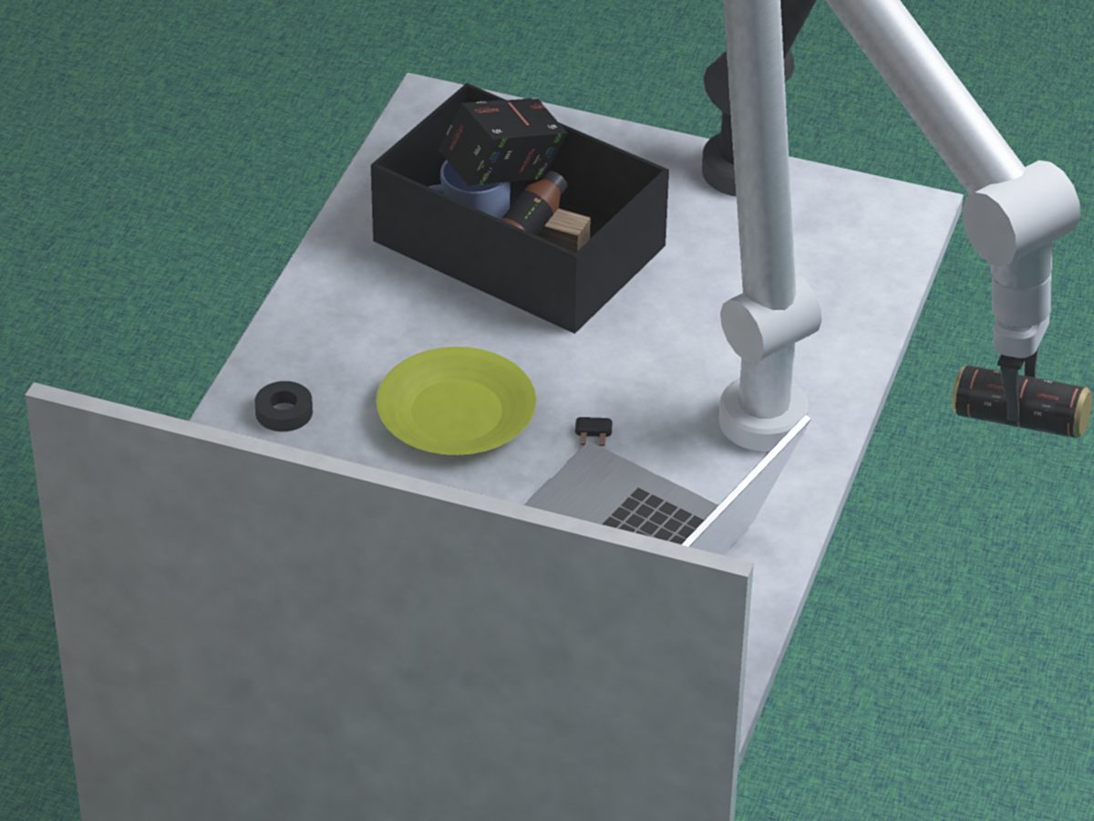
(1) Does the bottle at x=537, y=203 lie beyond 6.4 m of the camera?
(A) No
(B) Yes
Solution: (A)
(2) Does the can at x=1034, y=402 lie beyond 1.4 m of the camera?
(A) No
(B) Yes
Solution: (B)
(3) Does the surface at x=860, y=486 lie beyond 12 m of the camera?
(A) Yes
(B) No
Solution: (B)
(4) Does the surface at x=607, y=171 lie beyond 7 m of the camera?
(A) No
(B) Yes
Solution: (A)
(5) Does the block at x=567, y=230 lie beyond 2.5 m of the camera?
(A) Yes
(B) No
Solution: (A)
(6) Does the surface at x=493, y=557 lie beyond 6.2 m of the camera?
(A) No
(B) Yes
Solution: (A)
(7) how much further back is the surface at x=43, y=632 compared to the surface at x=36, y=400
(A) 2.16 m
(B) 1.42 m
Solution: (B)
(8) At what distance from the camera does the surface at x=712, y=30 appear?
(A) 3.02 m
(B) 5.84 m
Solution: (B)
